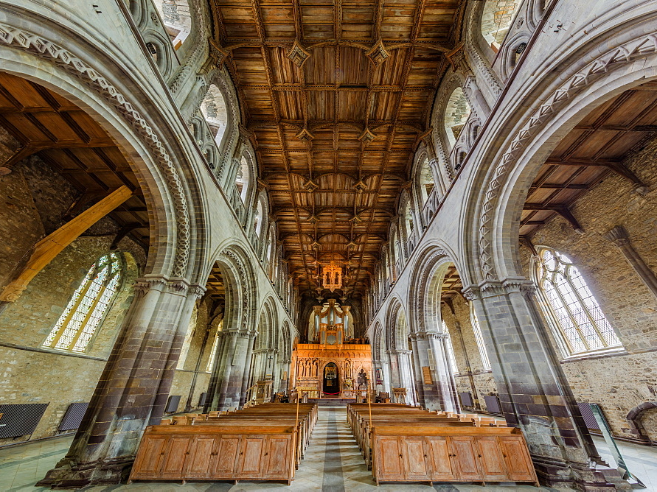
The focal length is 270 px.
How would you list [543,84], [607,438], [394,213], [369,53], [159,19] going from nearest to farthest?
1. [607,438]
2. [543,84]
3. [159,19]
4. [369,53]
5. [394,213]

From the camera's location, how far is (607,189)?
23.1 feet

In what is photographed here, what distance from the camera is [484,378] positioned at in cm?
1294

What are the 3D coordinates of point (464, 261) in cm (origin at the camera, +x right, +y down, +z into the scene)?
(324, 36, 627)

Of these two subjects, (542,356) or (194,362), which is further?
(194,362)

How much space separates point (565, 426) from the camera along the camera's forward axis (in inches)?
160

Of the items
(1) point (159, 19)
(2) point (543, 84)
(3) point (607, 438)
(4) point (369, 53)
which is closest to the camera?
(3) point (607, 438)

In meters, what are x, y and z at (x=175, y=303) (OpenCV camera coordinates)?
(-3.17, 1.19, 5.62)

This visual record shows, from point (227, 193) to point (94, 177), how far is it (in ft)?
11.3

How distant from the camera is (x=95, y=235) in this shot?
8.66 metres

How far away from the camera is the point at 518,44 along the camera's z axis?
17.7ft

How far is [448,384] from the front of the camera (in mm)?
9049

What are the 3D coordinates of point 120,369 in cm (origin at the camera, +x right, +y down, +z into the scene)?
(-364, 217, 478)

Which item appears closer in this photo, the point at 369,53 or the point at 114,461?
the point at 114,461

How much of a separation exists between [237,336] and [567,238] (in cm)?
1139

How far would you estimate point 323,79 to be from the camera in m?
9.29

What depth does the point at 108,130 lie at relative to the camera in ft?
15.5

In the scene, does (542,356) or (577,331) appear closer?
(542,356)

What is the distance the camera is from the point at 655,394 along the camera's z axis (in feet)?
19.9

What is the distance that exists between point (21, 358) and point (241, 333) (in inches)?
215

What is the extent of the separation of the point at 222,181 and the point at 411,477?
26.7 feet

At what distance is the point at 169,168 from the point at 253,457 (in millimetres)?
5455

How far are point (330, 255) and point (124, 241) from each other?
12.1 meters
